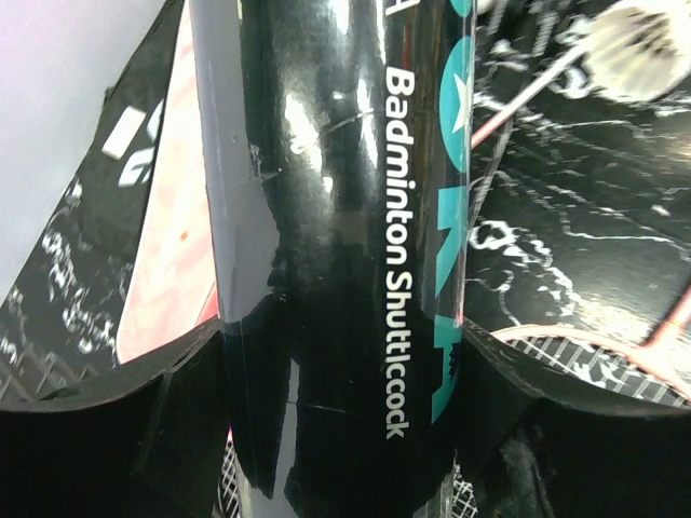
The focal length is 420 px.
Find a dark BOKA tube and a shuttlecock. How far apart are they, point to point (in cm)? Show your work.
Dark BOKA tube: at (335, 101), depth ≈ 7.7 cm
Shuttlecock: at (637, 43), depth ≈ 27.9 cm
Difference across the image ≈ 22.9 cm
Depth difference = 27.9 - 7.7 = 20.2 cm
Distance = √(difference across the image² + depth difference²) = √(22.9² + 20.2²) = 30.5 cm
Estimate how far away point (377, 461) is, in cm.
9.6
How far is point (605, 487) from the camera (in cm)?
5.8
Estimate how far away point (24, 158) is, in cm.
51.8
